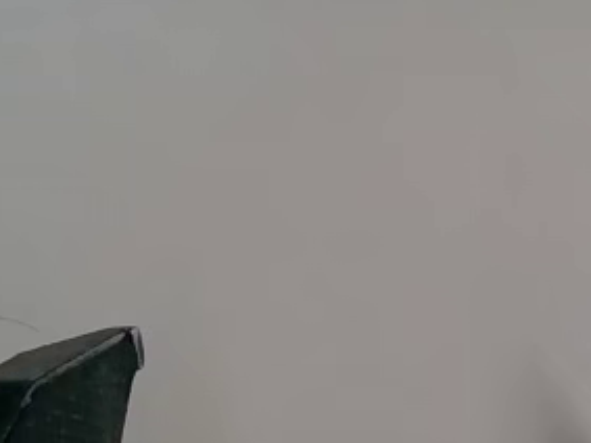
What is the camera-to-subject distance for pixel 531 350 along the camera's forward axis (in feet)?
0.481

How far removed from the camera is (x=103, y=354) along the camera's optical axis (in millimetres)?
94

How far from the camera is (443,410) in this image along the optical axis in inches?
5.30

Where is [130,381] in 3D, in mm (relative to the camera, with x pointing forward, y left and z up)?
(101, 20, -19)

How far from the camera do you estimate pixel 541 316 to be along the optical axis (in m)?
0.155

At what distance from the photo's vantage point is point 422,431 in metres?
0.131

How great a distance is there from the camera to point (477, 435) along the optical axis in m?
0.130

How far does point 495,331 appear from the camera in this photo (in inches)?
5.95

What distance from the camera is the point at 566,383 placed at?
0.140 metres

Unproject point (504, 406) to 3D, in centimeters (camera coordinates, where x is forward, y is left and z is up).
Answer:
(13.5, -3.5, -3.1)

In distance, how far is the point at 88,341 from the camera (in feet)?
0.316
